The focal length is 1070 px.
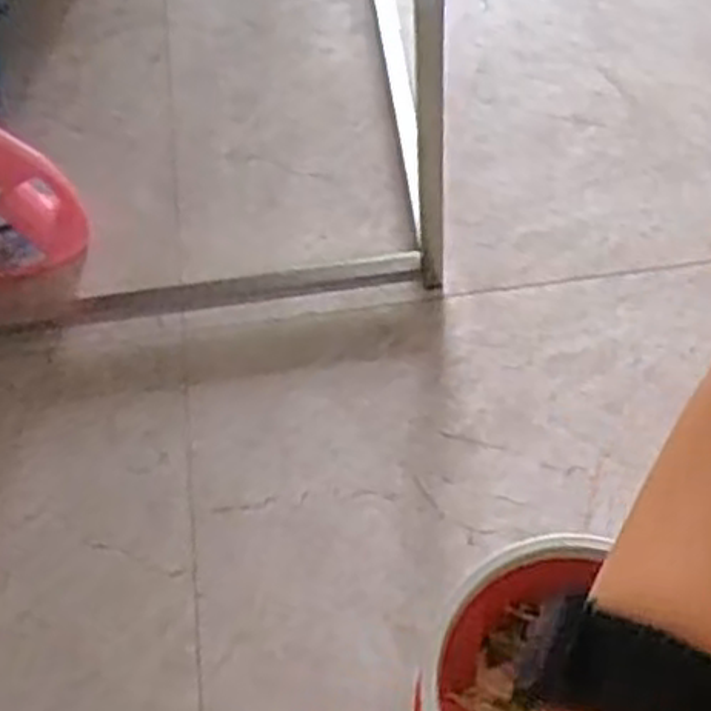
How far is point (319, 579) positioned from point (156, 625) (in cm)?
18.3

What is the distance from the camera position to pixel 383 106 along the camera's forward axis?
1501 millimetres

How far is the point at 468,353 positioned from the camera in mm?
1295

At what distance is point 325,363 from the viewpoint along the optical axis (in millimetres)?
1313

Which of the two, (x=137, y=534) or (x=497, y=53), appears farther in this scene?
(x=497, y=53)

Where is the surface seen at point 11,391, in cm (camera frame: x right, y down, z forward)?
(-42.7, 4.5, 133.9)

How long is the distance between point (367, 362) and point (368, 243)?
23.0 cm

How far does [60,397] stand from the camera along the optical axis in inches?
52.68

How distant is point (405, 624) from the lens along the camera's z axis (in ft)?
3.709

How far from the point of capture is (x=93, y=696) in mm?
1126

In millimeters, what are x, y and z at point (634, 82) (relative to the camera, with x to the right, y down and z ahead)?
(390, -381, 1496)

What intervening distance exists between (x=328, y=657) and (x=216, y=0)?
43.20 inches

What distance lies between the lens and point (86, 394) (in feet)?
4.397

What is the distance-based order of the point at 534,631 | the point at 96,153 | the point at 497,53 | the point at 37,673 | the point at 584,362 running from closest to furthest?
the point at 534,631 → the point at 37,673 → the point at 584,362 → the point at 497,53 → the point at 96,153

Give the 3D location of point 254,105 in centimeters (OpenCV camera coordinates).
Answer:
(-14.3, -35.6, 154.3)

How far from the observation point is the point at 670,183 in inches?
55.47

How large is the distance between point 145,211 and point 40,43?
398 mm

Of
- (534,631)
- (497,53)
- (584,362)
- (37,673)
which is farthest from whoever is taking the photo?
(497,53)

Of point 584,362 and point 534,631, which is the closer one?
point 534,631

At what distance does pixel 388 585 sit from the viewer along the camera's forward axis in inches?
45.39

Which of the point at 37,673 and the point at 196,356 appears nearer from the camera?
the point at 37,673

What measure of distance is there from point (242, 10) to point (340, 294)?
621 mm

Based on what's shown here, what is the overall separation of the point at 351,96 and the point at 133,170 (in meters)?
0.362
